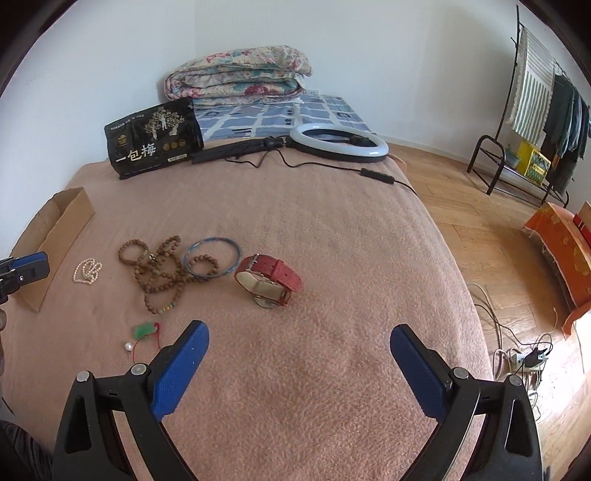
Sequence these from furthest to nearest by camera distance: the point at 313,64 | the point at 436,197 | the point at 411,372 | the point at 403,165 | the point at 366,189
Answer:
1. the point at 313,64
2. the point at 436,197
3. the point at 403,165
4. the point at 366,189
5. the point at 411,372

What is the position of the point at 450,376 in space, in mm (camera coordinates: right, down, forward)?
(57, 44, 61)

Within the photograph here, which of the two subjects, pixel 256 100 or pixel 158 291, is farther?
pixel 256 100

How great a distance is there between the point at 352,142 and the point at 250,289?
0.491 metres

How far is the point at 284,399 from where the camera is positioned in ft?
0.539

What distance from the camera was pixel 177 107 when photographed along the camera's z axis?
1.189 ft

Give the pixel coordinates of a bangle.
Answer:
(212, 255)

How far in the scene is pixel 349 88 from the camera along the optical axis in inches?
48.05

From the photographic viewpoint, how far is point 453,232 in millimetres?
832

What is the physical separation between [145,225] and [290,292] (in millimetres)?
262

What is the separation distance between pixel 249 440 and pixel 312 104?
4.059 feet

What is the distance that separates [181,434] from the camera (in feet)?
0.432

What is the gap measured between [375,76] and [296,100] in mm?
710

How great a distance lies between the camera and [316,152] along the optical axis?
455 mm

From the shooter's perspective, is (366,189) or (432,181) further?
(432,181)

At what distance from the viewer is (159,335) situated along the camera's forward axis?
19.3cm

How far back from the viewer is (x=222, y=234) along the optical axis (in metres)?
0.289

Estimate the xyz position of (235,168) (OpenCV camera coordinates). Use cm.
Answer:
(-12.2, -17.4, 41.7)

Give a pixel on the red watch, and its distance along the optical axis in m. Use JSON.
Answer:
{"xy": [270, 278], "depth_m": 0.189}
